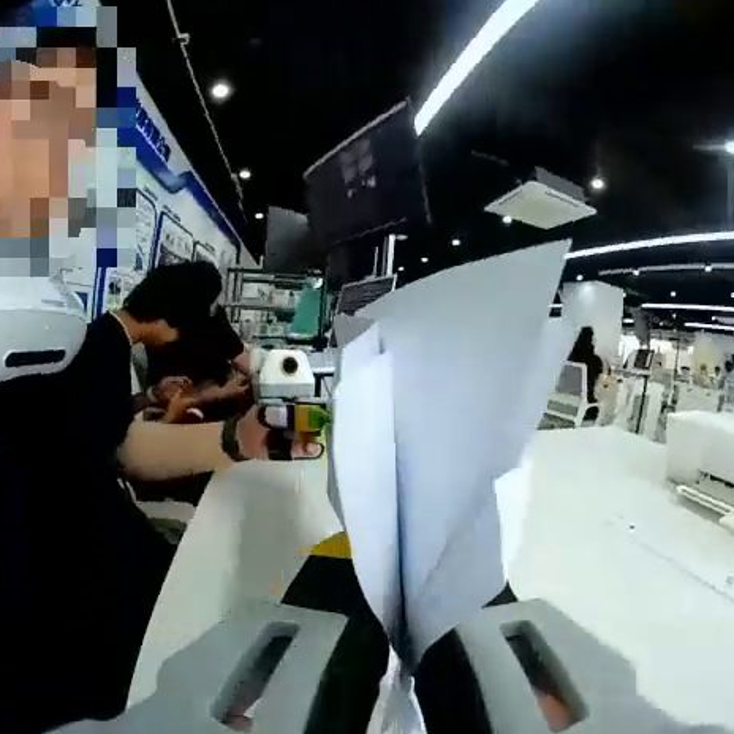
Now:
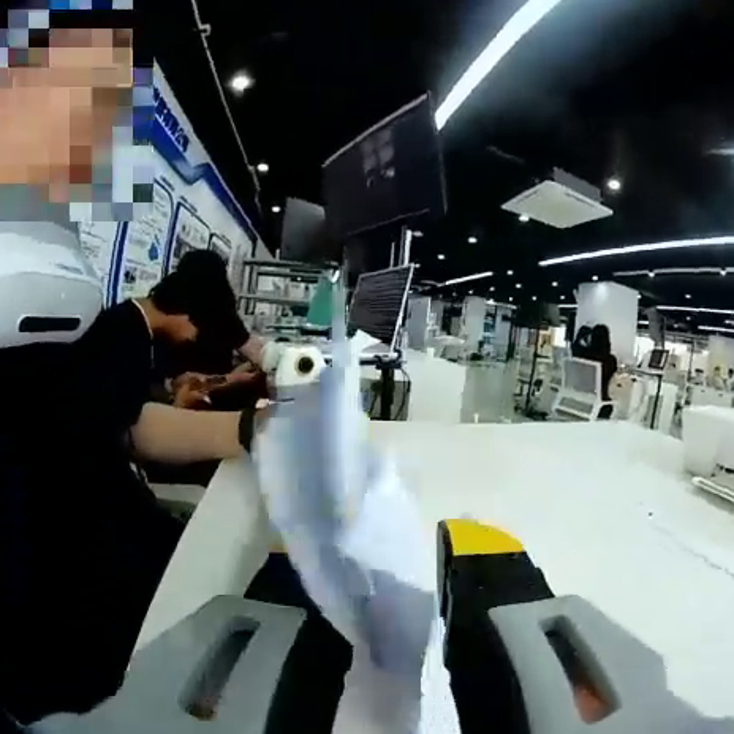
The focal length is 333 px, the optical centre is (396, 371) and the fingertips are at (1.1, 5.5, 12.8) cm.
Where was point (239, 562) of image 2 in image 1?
[233, 580]
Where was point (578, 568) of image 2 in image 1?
[558, 583]
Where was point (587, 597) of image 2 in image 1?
[554, 602]
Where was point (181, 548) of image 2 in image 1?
[176, 566]
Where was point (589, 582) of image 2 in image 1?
[568, 596]
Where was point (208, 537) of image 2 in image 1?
[201, 553]
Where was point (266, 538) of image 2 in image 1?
[260, 555]
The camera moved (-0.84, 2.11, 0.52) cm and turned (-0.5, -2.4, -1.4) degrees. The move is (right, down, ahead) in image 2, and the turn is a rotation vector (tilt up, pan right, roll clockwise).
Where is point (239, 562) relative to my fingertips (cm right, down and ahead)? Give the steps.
Same point in image 1: (233, 580)
Lens distortion: too large to triangulate
Estimated depth ≈ 24.2 cm
Right of the camera ≈ -14.3 cm
Down from the camera ≈ 17.4 cm
From the fingertips = (right, down, depth) - fingertips = (-14.3, 17.4, 24.2) - (1.1, 5.5, 12.8) = (-15.4, 11.9, 11.4) cm
Would the fingertips close on that exact spot? no
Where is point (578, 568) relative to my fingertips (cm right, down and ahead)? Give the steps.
Same point in image 1: (558, 583)
Lens distortion: too large to triangulate
Estimated depth ≈ 26.3 cm
Right of the camera ≈ 18.8 cm
Down from the camera ≈ 20.5 cm
From the fingertips = (right, down, depth) - fingertips = (18.8, 20.5, 26.3) - (1.1, 5.5, 12.8) = (17.7, 15.0, 13.5) cm
Would the fingertips close on that exact spot? no
